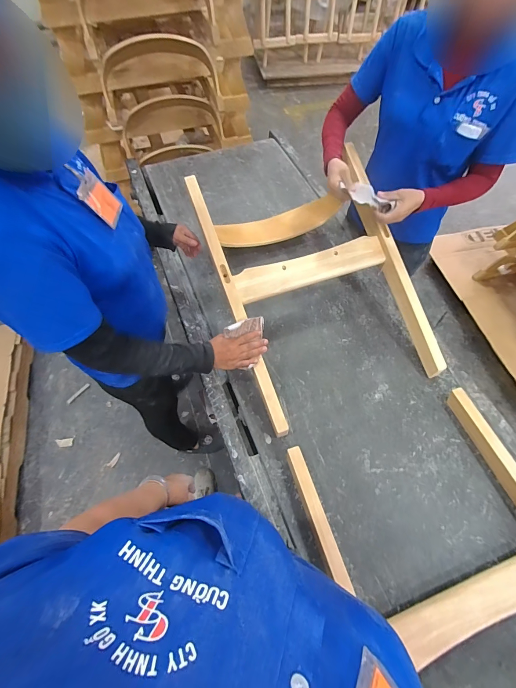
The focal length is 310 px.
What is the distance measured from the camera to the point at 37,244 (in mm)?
508

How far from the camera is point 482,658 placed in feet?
1.983

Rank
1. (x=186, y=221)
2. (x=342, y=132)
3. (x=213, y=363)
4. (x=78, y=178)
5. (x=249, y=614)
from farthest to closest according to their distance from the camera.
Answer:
1. (x=186, y=221)
2. (x=342, y=132)
3. (x=213, y=363)
4. (x=78, y=178)
5. (x=249, y=614)

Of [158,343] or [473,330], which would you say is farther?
[473,330]

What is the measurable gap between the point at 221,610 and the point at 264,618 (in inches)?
1.31

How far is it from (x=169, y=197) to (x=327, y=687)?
1347mm

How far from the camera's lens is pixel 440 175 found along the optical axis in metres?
0.849

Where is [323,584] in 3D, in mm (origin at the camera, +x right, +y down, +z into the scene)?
(61, 225, 290)

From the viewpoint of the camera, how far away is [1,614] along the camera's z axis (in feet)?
0.565

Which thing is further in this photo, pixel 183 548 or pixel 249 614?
pixel 183 548

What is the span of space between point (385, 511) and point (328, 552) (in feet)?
0.590

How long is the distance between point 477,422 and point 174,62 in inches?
72.30

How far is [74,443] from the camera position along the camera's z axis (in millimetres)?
1454

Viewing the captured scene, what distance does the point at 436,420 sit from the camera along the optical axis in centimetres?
83.1

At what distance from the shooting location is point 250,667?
0.622 feet

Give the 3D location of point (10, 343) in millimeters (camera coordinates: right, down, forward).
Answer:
(-1207, -3, 1517)

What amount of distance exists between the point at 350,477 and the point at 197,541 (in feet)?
1.974

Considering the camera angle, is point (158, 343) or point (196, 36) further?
point (196, 36)

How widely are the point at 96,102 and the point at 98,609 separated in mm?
1998

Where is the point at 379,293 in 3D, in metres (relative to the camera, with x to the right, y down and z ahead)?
(0.403, -0.166, 1.026)

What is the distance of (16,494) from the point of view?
1.311 m

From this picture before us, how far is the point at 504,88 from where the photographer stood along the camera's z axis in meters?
0.686

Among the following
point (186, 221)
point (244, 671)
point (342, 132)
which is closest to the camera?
point (244, 671)
